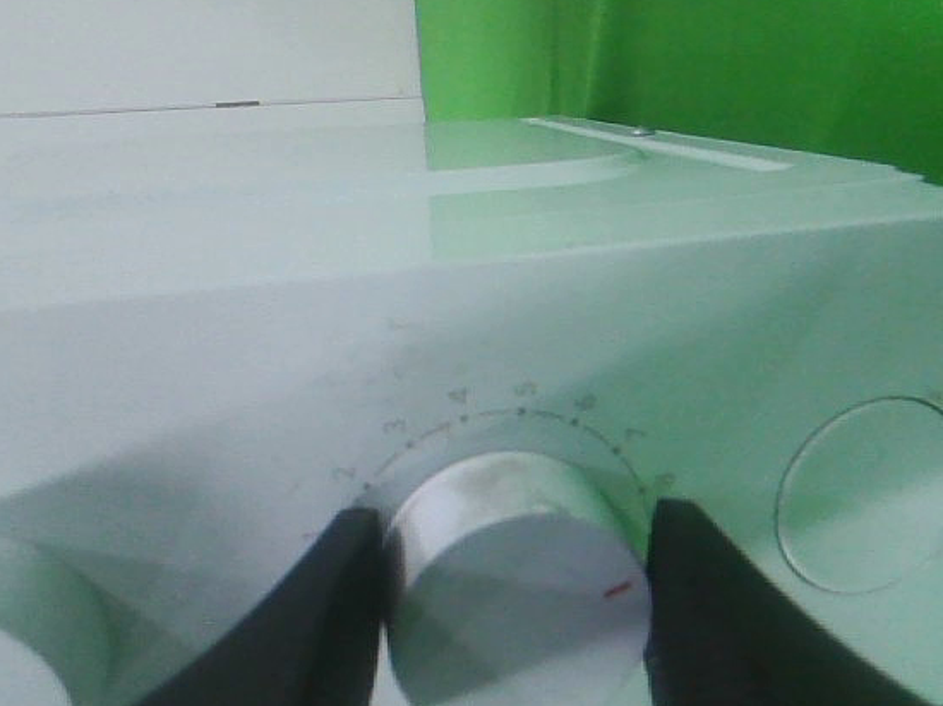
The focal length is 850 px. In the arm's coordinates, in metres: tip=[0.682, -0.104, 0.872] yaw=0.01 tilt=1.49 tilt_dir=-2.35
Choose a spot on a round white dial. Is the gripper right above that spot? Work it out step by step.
Round white dial: at (506, 609)
Going straight down, the gripper lands at: (506, 576)
Error right in the image ≈ 0.006 m
Error up in the image ≈ 0.009 m (as if seen from straight overhead; perspective puts the point's pixel below the landing spot)
Image right, in the arm's axes = (cos(yaw), sin(yaw)) = (cos(0.01), sin(0.01)) = (1.000, 0.010)
Image up, in the arm's axes = (-sin(yaw), cos(yaw)) = (-0.010, 1.000)
Move = error right · image right + error up · image up = 0.006 · (1.000, 0.010) + 0.009 · (-0.010, 1.000) = (0.006, 0.009) m
New position = tip + move = (0.682, -0.104) + (0.006, 0.009) = (0.688, -0.095) m
Length of the move = √(0.006² + 0.009²) = 0.011 m
Lined up (within 0.02 m)? 0.011 < 0.02, so yes
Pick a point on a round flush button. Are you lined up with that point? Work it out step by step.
Round flush button: at (875, 496)
Going straight down, the gripper lands at: (506, 576)
Error right in the image ≈ -0.007 m (as if seen from straight overhead; perspective puts the point's pixel right of the landing spot)
Error up in the image ≈ -0.007 m (as if seen from straight overhead; perspective puts the point's pixel above the landing spot)
Image right, in the arm's axes = (cos(yaw), sin(yaw)) = (cos(0.01), sin(0.01)) = (1.000, 0.010)
Image up, in the arm's axes = (-sin(yaw), cos(yaw)) = (-0.010, 1.000)
Move = error right · image right + error up · image up = -0.007 · (1.000, 0.010) + (-0.007) · (-0.010, 1.000) = (-0.007, -0.007) m
New position = tip + move = (0.682, -0.104) + (-0.007, -0.007) = (0.675, -0.111) m
Length of the move = √((-0.007)² + (-0.007)²) = 0.010 m
Lined up (within 0.02 m)? 0.010 < 0.02, so yes
